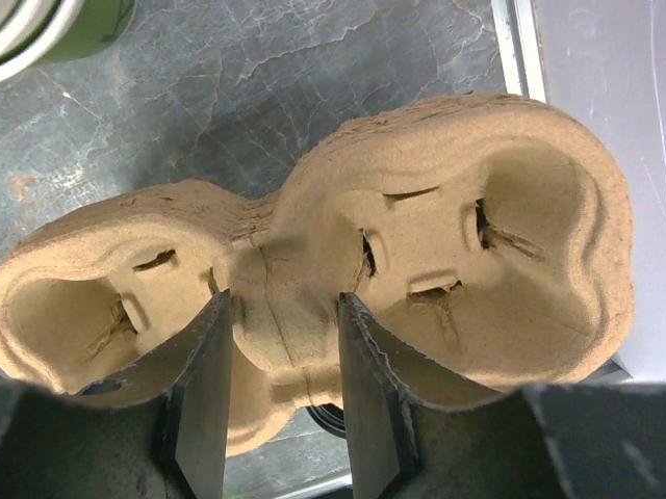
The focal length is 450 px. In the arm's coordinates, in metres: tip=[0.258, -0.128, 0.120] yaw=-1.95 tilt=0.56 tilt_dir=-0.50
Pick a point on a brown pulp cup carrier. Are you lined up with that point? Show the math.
Brown pulp cup carrier: pixel (449, 212)
Going straight down, the gripper lands at: (287, 301)
Gap right in the image: about 0.062 m
Gap up in the image: about 0.024 m
Image right, in the arm's axes = (cos(yaw), sin(yaw)) = (cos(-1.95), sin(-1.95)) = (-0.370, -0.929)
Image up, in the arm's axes = (-sin(yaw), cos(yaw)) = (0.929, -0.370)
Move = gap right * image right + gap up * image up = 0.062 * (-0.370, -0.929) + 0.024 * (0.929, -0.370) = (-0.001, -0.066) m
Goal = tip + move = (0.258, -0.128) + (-0.001, -0.066) = (0.257, -0.194) m
Length of the move = sqrt((-0.001)^2 + (-0.066)^2) = 0.066 m
Lined up (within 0.02 m)? 0.066 >= 0.02, so no
